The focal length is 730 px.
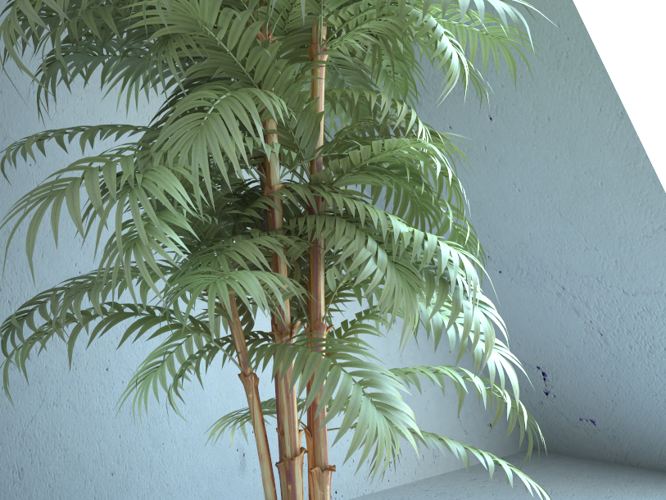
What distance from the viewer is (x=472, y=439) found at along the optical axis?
2983 millimetres

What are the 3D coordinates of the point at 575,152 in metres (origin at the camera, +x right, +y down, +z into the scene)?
(0.68, -0.27, 2.03)

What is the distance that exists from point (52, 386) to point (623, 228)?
169 cm

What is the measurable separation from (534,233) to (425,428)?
953 mm

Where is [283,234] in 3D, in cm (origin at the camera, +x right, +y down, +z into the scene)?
(-8, -3, 121)

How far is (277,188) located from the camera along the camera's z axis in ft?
4.03

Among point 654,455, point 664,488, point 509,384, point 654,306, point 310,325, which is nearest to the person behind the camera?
point 310,325

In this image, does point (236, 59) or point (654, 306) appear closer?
point (236, 59)

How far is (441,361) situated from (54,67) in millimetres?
2002

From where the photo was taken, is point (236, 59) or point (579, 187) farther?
point (579, 187)

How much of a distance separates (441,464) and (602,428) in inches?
24.9

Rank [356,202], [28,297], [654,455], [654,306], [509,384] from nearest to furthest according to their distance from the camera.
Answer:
[356,202] → [28,297] → [654,306] → [654,455] → [509,384]

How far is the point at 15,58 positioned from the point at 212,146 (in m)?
0.26

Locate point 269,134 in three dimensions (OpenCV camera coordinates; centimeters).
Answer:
(-11, -19, 122)

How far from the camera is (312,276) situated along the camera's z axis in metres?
1.27

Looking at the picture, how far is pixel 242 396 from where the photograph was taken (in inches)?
94.4

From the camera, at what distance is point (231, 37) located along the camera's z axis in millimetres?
1131

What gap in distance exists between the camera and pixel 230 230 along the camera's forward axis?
4.36ft

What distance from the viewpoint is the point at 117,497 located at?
213 cm

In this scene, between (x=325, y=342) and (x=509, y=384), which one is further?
(x=509, y=384)

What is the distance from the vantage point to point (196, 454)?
229 cm

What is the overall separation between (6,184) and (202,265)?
122cm

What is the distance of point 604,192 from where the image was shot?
80.8 inches
